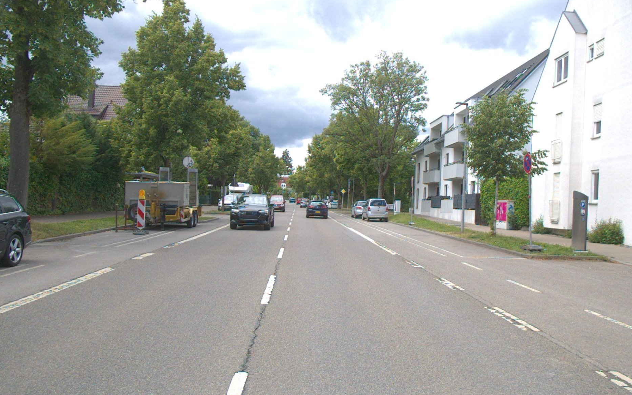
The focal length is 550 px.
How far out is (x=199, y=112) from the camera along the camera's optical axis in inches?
1271

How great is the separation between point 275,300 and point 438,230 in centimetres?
2049

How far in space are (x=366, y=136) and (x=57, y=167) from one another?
106 ft

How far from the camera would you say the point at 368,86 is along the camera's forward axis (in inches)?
2002

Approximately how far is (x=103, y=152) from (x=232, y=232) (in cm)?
1283

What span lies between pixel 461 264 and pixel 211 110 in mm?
21344

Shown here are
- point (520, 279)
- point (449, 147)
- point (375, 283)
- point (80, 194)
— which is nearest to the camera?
point (375, 283)

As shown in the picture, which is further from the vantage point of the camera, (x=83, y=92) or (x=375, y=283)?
(x=83, y=92)

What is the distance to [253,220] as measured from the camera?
2669 centimetres

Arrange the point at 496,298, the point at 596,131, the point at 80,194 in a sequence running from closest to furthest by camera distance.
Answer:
the point at 496,298
the point at 596,131
the point at 80,194

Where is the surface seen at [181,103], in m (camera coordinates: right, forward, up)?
(-7.44, 30.40, 4.98)

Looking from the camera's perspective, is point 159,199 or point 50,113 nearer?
point 50,113

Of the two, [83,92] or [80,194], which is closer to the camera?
[83,92]

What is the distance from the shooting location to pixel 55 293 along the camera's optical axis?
27.7ft

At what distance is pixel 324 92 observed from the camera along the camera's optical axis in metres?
55.3

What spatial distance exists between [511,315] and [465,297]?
1.47m

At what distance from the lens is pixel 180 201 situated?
2402cm

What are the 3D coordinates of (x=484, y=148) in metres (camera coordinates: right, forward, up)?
(6.94, 22.52, 1.94)

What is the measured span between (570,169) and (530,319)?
1931 cm

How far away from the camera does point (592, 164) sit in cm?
2368

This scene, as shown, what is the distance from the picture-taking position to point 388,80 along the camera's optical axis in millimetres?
50780

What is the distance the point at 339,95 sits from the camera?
51934mm

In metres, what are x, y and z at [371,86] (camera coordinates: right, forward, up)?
(5.18, 51.39, 9.92)
